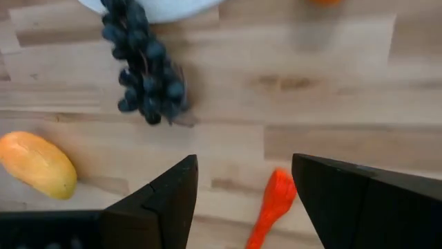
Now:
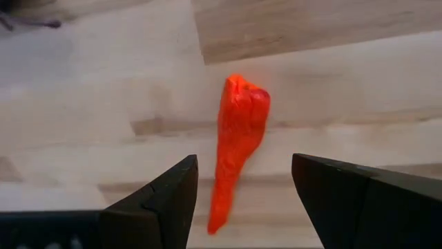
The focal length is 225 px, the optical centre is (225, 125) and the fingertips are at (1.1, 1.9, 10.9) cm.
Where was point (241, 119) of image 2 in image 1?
[280, 193]
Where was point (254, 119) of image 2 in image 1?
[288, 192]
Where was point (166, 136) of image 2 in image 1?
[231, 192]
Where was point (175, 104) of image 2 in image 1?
[240, 175]
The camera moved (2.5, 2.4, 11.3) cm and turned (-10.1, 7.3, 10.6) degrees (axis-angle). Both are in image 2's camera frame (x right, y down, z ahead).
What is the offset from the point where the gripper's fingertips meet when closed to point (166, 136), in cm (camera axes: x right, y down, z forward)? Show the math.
Match in image 1: (231, 192)
Lens distortion: small
Corrected for the turn = (231, 192) rotated by (10.1, -7.3, -10.6) degrees = (211, 151)
Disparity in x = 211 - 166 = 45 px
Pixels from centre = 211 - 225 = -14 px
Depth = (focal length * move right - pixels from centre * move ahead) / disparity = (225 * 2.5 - (-14) * 11.3) / 45 = (562.5 - (-158.2)) / 45 = 720.7 / 45 = 16.0 cm
Right of the camera = (x - centre x) * depth / focal length = (166 - 225) * 16.0 / 225 = -4.2 cm
Down from the camera = (y - centre y) * depth / focal length = (136 - 125) * 16.0 / 225 = 0.8 cm
Offset = (right, down, depth) - fingertips = (-4.2, 0.8, 16.0) - (1.1, 1.9, 10.9) = (-5.3, -1.1, 5.1) cm
Would the fingertips close on that exact spot? no
